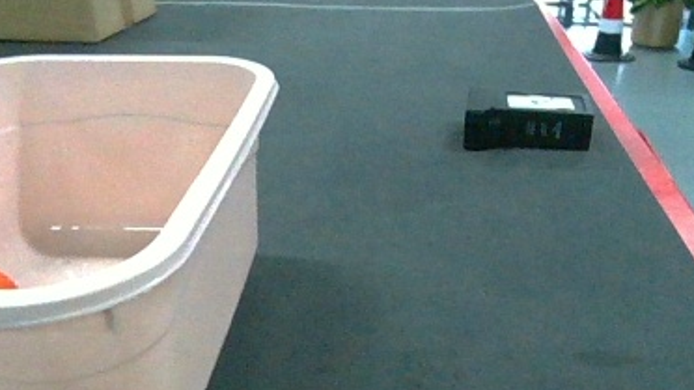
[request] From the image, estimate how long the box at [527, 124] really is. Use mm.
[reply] The longest visible dimension of the box at [527, 124] is 142 millimetres.
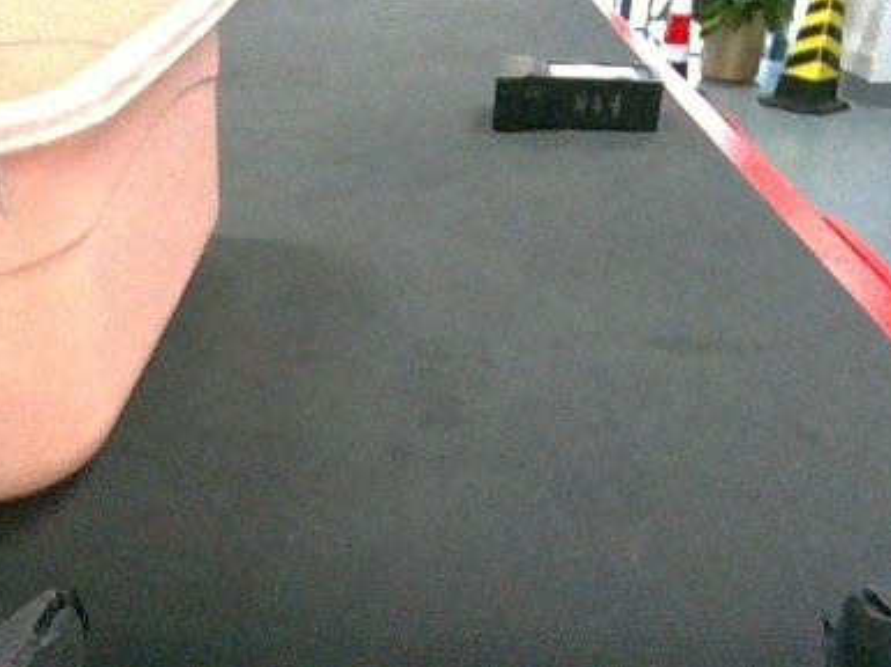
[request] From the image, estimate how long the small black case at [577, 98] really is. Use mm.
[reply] The longest visible dimension of the small black case at [577, 98] is 143 millimetres.
